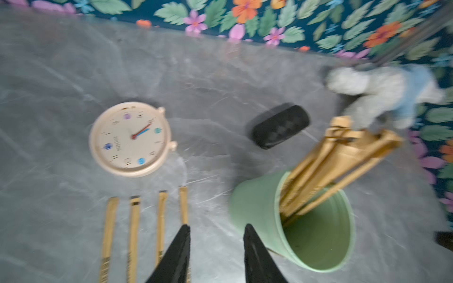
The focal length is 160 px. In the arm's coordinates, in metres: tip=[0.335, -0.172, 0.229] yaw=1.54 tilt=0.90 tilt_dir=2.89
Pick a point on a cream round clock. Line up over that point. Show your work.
Cream round clock: pixel (131, 143)
Going straight down, the gripper lands at: (187, 220)
Offset right in the image ~ -0.107 m
Offset up in the image ~ 0.115 m
Image right, in the arm's axes = (cos(yaw), sin(yaw)) = (cos(1.54), sin(1.54)) = (0.031, 1.000)
Image up, in the arm's axes = (-sin(yaw), cos(yaw)) = (-1.000, 0.031)
Move = offset right * image right + offset up * image up = -0.107 * (0.031, 1.000) + 0.115 * (-1.000, 0.031) = (-0.118, -0.103) m
New position = tip + move = (0.335, -0.172) + (-0.118, -0.103) = (0.217, -0.275) m
Length of the move = sqrt((-0.118)**2 + (-0.103)**2) = 0.157 m
Lined up before the move (within 0.02 m)? 0.157 >= 0.02, so no
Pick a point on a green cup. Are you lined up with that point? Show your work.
Green cup: pixel (315, 243)
Going straight down, the gripper lands at: (187, 220)
Offset right in the image ~ 0.160 m
Offset up in the image ~ -0.024 m
Image right, in the arm's axes = (cos(yaw), sin(yaw)) = (cos(1.54), sin(1.54)) = (0.031, 1.000)
Image up, in the arm's axes = (-sin(yaw), cos(yaw)) = (-1.000, 0.031)
Move = offset right * image right + offset up * image up = 0.160 * (0.031, 1.000) + (-0.024) * (-1.000, 0.031) = (0.029, 0.159) m
New position = tip + move = (0.335, -0.172) + (0.029, 0.159) = (0.364, -0.013) m
Length of the move = sqrt(0.029**2 + 0.159**2) = 0.162 m
Lined up (within 0.02 m)? 0.162 >= 0.02, so no
